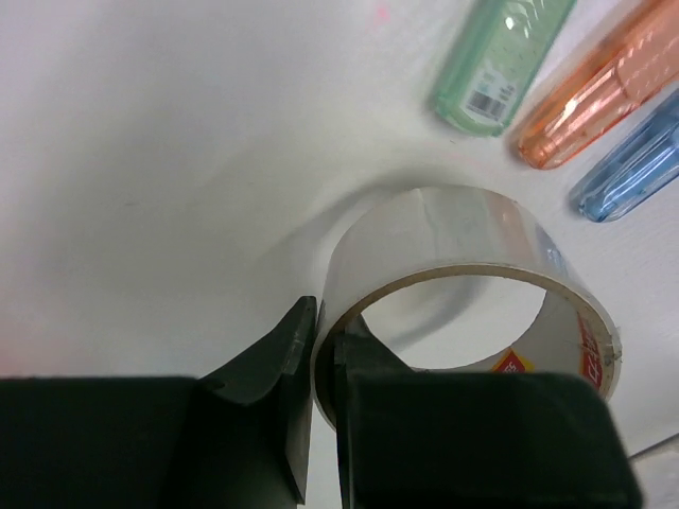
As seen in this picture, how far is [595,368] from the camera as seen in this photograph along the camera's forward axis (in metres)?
0.119

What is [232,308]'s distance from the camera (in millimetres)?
184

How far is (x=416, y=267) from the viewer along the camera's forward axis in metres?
0.100

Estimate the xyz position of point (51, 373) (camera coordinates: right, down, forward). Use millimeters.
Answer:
(-139, 54, 195)

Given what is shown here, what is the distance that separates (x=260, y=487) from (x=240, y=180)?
11.2cm

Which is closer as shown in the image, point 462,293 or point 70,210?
point 70,210

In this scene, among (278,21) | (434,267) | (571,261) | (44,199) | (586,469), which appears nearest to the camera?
(586,469)

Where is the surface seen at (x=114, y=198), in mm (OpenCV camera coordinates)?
(-84, -23, 151)

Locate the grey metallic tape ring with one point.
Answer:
[467, 239]

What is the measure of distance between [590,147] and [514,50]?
0.192 feet

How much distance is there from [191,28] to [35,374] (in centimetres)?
17.5

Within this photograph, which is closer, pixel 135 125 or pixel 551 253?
pixel 551 253

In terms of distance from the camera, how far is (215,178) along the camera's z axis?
151mm

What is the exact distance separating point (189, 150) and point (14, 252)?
0.274 feet

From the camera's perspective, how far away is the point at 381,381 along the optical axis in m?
0.034

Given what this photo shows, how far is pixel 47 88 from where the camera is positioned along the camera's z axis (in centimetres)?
13.0

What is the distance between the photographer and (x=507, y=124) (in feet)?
0.460

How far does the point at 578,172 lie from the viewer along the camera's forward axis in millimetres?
164
